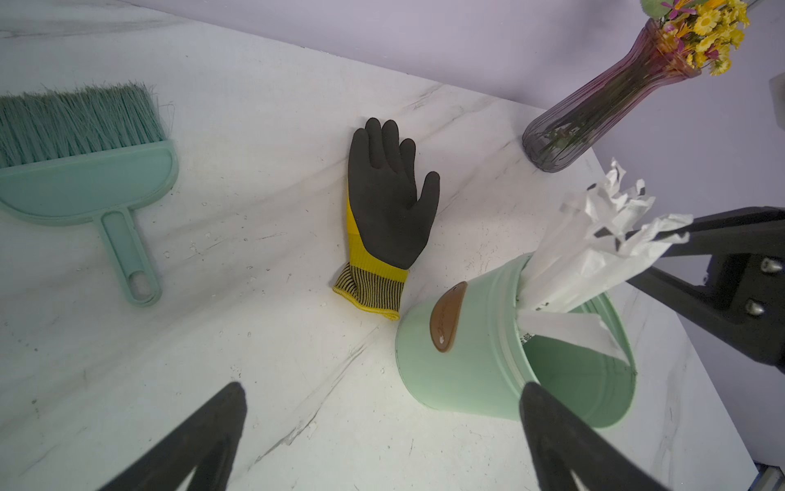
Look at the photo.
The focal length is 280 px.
Please check if the fingers are aligned to the black-and-yellow glove @ (x=388, y=219) within 2.3cm. No.
10cm forward along the gripper axis — would that still leave it short of the mint-green storage container @ (x=472, y=379)? No.
How far ahead of your fingertips is the green hand brush @ (x=88, y=159), counting only the way the gripper faces in cm? Roughly is fine. Leave out the unit. 17
Tell me which way, left or right, the TCP should go for the mint-green storage container @ (x=472, y=379). right
What lateral and vertical jog brings the TCP onto the line toward the green hand brush @ (x=88, y=159) in cm? Roughly is fine. Leave out the unit. Positive means left and down. [+24, -4]
Along the direction of approach, how far does the black-and-yellow glove @ (x=388, y=219) lie ahead of the tips in cm? Roughly is fine. Leave out the unit. 23
